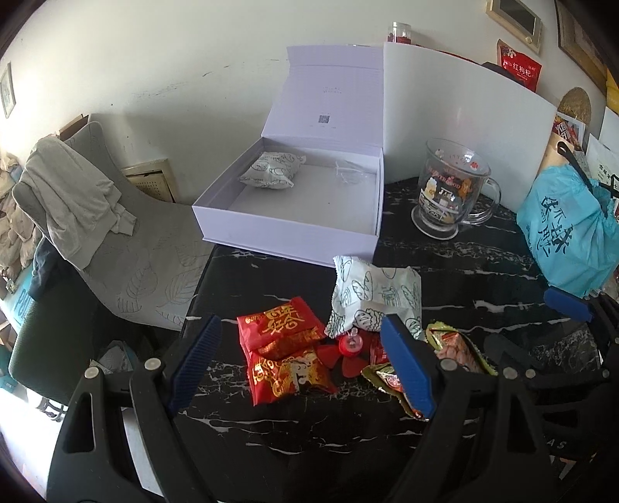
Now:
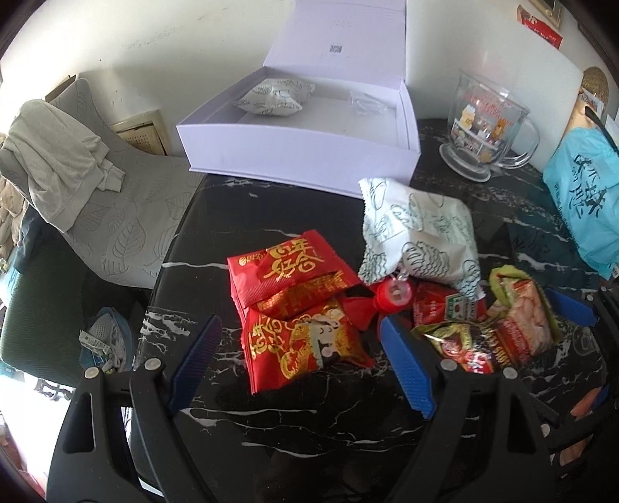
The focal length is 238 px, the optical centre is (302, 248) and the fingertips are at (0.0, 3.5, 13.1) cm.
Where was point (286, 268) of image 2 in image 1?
[277, 326]
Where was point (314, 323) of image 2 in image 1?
[294, 362]
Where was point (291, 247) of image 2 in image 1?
[281, 311]
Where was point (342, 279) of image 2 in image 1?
[317, 333]
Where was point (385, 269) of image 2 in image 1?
[343, 327]
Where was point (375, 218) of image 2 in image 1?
[342, 289]
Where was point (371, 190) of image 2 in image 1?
[341, 265]
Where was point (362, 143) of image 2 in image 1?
[334, 230]
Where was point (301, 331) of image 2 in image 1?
[285, 367]
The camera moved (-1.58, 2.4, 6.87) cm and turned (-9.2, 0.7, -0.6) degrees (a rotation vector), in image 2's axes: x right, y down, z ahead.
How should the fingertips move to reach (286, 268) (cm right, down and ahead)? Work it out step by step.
In image 1: (277, 326)
Lens distortion: too large to triangulate
Depth by eye ≈ 14.4 cm
Right of the camera = (x − centre x) × depth ÷ focal length = (286 − 302) × 14.4 ÷ 238 = -1.0 cm
Down from the camera = (y − centre y) × depth ÷ focal length = (268 − 248) × 14.4 ÷ 238 = 1.2 cm
From the fingertips = (right, down, depth) − fingertips = (-1.0, 1.2, 14.4) − (0.0, 3.5, 13.1) = (-1.0, -2.3, 1.3) cm
Is that point where the fingertips would close? no
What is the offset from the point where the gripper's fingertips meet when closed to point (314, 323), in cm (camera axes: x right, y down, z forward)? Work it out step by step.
In image 1: (294, 362)
Lens distortion: small
With the camera's turn undone = (294, 362) rotated by (9.2, -0.7, 0.6) degrees = (291, 318)
Parallax in x = 291 − 314 = -23 px
Pixels from centre = 291 − 302 = -11 px
Depth = (focal length × move right − pixels from centre × move ahead) ÷ parallax = (238 × (-1.58) − (-11) × 6.87) ÷ (-23) = (-376.04 − (-75.57)) ÷ (-23) = -300.47 ÷ (-23) = 13.1 cm
Right of the camera = (x − centre x) × depth ÷ focal length = (314 − 302) × 13.1 ÷ 238 = 0.7 cm
Down from the camera = (y − centre y) × depth ÷ focal length = (323 − 248) × 13.1 ÷ 238 = 4.1 cm
From the fingertips = (right, down, depth) − fingertips = (0.7, 4.1, 13.1) − (0.0, 3.5, 13.1) = (0.7, 0.6, 0.0) cm
Is that point where the fingertips would close? yes
